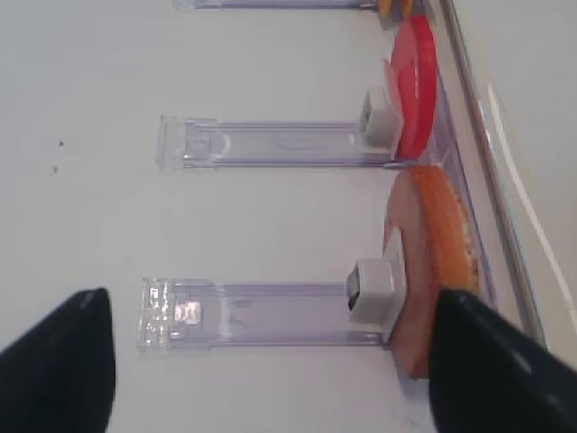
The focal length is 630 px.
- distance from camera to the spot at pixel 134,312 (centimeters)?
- around 33.0 centimeters
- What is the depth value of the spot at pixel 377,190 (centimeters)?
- around 37.9 centimeters
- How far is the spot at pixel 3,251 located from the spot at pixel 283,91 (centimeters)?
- around 19.8 centimeters
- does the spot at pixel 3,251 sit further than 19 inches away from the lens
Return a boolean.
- false
